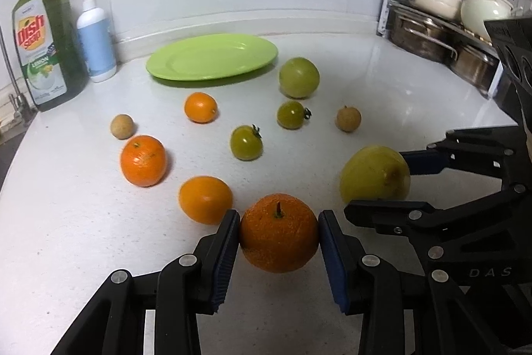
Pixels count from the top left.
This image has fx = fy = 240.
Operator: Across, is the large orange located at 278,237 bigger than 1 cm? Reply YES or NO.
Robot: YES
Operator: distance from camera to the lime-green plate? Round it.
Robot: about 38 cm
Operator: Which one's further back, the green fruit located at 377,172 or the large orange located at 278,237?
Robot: the green fruit
